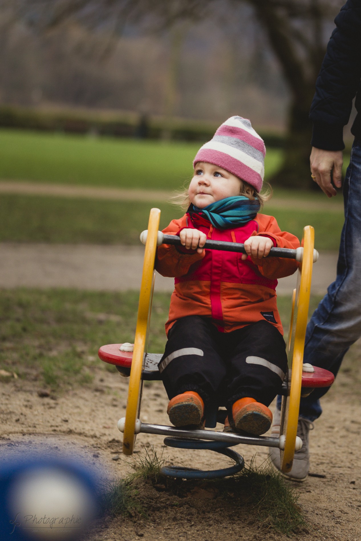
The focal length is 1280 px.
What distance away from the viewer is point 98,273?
12.4 metres

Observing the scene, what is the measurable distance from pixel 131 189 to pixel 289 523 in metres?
25.2

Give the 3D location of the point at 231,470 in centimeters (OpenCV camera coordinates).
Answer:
(18, 71, 453)

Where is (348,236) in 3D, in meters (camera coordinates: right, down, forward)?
(0.65, -0.13, 4.95)

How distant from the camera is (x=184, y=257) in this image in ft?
14.5

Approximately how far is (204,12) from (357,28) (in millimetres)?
25657

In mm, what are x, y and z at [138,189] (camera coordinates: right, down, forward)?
(-966, -1870, 29391)

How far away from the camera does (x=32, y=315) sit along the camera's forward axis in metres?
9.21

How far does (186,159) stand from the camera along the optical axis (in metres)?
56.5

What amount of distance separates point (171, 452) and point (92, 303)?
470 cm

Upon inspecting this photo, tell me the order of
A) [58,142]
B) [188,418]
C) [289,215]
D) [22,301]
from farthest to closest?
[58,142]
[289,215]
[22,301]
[188,418]

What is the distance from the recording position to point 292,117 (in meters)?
34.4

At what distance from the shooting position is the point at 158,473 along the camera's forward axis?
15.5 feet

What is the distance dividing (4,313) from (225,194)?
4.56m

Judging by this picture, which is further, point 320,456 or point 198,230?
point 320,456

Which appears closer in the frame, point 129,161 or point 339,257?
point 339,257

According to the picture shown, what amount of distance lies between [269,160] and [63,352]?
178ft

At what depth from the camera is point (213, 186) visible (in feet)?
15.7

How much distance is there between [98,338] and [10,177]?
69.3ft

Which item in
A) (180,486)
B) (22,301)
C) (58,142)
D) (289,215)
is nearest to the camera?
(180,486)

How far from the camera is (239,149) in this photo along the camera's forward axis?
4887 millimetres

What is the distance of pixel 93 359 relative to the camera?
7.80 m

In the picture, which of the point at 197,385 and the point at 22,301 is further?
the point at 22,301
